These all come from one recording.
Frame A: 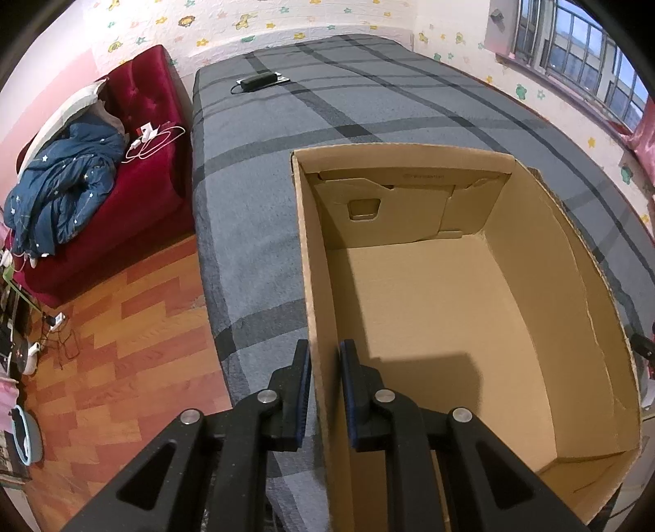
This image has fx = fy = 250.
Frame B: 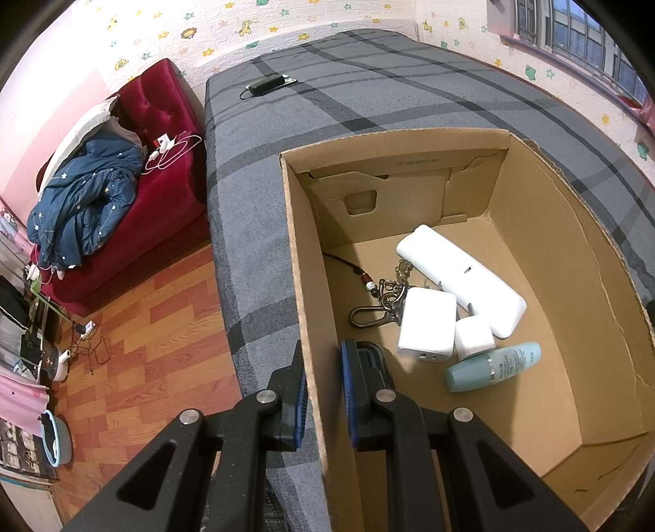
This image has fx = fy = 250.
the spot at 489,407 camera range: 153 mm
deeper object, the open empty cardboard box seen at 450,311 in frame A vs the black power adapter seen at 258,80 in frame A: The black power adapter
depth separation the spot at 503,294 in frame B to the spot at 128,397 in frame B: 633 mm
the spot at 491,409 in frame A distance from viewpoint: 163 mm
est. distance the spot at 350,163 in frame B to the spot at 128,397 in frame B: 1269 mm
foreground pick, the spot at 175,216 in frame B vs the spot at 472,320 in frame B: The spot at 472,320 in frame B
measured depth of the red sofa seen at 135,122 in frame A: 875 mm
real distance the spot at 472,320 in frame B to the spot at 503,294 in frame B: 45 mm
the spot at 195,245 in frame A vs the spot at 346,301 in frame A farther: The spot at 195,245 in frame A
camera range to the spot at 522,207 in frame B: 183 mm
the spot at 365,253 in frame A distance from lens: 254 mm
